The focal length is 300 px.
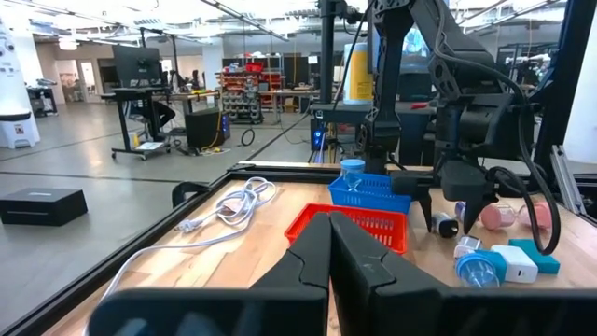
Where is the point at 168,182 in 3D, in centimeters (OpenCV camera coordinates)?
(-140.7, 12.2, 318.9)

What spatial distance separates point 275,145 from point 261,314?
4529 millimetres

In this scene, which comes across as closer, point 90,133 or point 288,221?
point 288,221

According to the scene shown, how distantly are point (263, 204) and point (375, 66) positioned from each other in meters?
0.383

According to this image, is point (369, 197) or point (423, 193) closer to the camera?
point (423, 193)

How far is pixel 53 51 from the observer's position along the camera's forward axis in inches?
194.00

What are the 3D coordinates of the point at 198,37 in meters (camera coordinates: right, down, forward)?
(-1.689, -2.181, 4.923)

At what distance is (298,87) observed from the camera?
204.64 inches

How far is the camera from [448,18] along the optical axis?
45.1 centimetres

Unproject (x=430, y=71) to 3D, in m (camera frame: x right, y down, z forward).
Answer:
(0.189, -0.146, 0.440)

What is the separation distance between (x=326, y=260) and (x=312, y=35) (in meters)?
5.448

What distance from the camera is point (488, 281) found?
0.347 m

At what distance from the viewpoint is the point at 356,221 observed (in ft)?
1.528

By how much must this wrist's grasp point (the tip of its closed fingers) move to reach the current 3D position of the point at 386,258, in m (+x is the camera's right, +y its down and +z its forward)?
(0.010, 0.001, -0.040)

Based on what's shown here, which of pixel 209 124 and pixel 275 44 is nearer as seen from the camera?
pixel 209 124

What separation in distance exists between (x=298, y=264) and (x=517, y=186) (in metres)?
0.467

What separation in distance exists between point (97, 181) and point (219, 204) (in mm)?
3339

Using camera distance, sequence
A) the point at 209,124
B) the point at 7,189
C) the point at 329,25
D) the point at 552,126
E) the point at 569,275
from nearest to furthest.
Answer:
the point at 569,275
the point at 552,126
the point at 329,25
the point at 7,189
the point at 209,124

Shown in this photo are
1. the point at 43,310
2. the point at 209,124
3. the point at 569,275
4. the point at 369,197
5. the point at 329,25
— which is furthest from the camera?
the point at 209,124

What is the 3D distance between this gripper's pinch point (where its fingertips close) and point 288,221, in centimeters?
44.4

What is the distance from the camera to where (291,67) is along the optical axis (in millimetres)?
5123

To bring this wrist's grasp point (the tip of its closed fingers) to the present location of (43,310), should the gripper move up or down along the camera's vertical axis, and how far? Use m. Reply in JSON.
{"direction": "down", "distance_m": 0.129}

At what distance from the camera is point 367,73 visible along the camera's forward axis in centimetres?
106.6

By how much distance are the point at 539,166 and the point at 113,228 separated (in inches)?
100.41

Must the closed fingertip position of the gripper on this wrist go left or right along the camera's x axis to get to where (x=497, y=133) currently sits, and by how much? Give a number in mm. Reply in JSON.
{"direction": "right", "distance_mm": 224}

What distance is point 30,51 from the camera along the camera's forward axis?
15.095ft

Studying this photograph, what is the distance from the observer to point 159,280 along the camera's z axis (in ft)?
1.274
